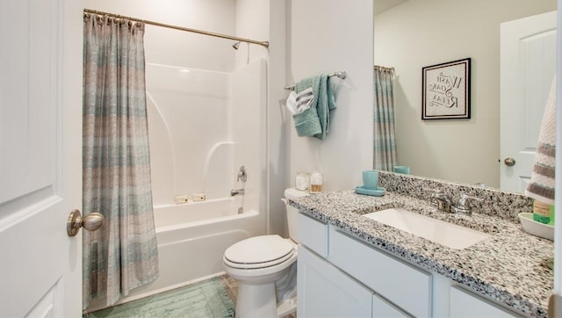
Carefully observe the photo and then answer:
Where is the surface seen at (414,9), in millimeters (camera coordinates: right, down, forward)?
(685, -766, 1284)

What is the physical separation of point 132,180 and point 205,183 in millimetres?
1083

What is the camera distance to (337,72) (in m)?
1.67

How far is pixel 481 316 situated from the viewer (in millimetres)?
555

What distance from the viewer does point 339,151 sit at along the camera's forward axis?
171 cm

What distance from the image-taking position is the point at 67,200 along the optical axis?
0.62 meters

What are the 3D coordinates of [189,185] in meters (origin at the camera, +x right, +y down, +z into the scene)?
(-0.99, 0.29, 2.70)

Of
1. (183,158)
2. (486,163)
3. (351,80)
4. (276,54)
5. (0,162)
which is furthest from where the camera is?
(183,158)

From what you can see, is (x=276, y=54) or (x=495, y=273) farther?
(x=276, y=54)

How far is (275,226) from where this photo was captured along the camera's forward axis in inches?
90.7

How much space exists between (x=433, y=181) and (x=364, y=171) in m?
0.31

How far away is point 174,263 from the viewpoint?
1.91 m

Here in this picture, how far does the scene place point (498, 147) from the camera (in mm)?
988

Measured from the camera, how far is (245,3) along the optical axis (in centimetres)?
267

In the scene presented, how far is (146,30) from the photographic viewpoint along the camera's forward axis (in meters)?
2.50

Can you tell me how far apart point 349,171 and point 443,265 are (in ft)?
3.42

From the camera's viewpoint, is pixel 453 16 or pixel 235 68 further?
pixel 235 68

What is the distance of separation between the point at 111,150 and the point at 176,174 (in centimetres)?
102

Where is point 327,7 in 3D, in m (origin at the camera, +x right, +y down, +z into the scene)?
(0.32, -1.06, 1.75)

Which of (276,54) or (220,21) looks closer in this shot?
(276,54)

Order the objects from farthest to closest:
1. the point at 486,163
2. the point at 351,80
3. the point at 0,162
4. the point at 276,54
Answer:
1. the point at 276,54
2. the point at 351,80
3. the point at 486,163
4. the point at 0,162

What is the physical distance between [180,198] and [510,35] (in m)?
2.68

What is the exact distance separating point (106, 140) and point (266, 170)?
120 cm
